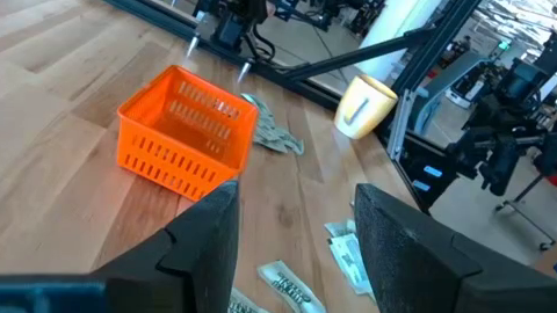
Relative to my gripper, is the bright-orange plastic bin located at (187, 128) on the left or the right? For the bright-orange plastic bin located at (187, 128), it's left.
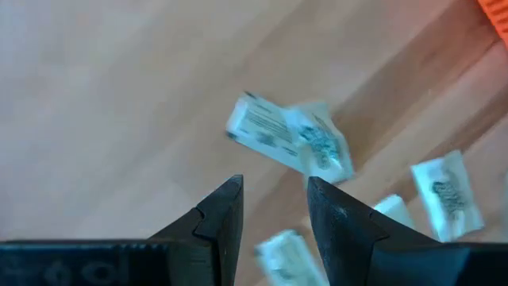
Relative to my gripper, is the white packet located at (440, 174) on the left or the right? For the white packet located at (440, 174), it's right.
